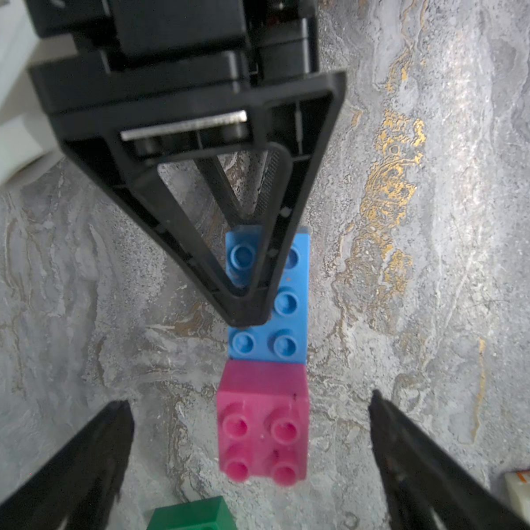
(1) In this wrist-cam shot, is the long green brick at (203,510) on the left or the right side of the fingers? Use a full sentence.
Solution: In the photo, the long green brick at (203,510) is found to the left of the gripper.
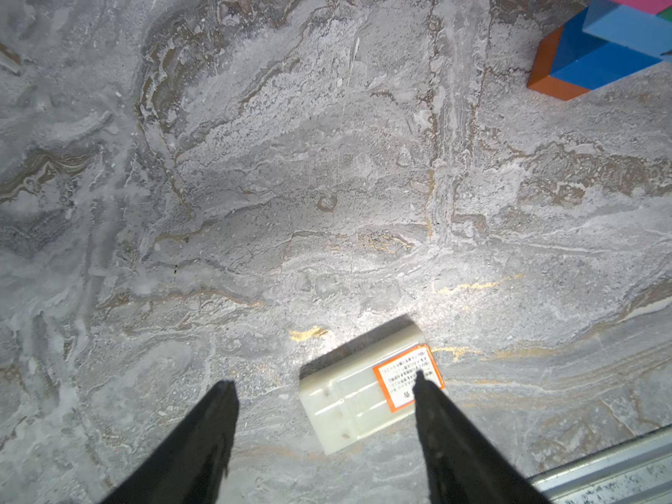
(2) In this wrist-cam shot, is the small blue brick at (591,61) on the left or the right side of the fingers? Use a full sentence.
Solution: In the photo, the small blue brick at (591,61) is found to the right of the gripper.
